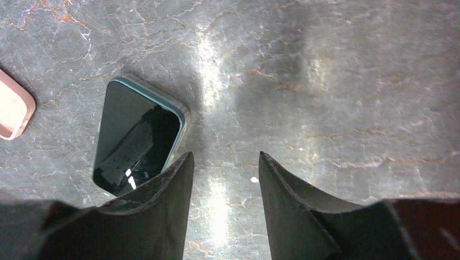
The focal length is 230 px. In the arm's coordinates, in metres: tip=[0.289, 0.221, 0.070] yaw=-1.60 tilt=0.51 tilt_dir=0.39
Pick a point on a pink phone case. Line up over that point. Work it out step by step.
Pink phone case: pixel (16, 99)
Spot straight below the gripper: (241, 122)
Offset right in the picture ≈ -0.236 m
Offset up in the picture ≈ 0.009 m
Picture right, in the arm's axes = (cos(yaw), sin(yaw)) = (cos(-1.60), sin(-1.60)) = (-0.029, -1.000)
Picture up, in the arm's axes = (-sin(yaw), cos(yaw)) = (1.000, -0.029)
Move = offset right * picture right + offset up * picture up = -0.236 * (-0.029, -1.000) + 0.009 * (1.000, -0.029) = (0.016, 0.236) m
Target = tip + move = (0.289, 0.221) + (0.016, 0.236) = (0.305, 0.457) m
Distance to move = sqrt(0.016^2 + 0.236^2) = 0.237 m
Lined up before moving (within 0.02 m)? 0.237 >= 0.02, so no
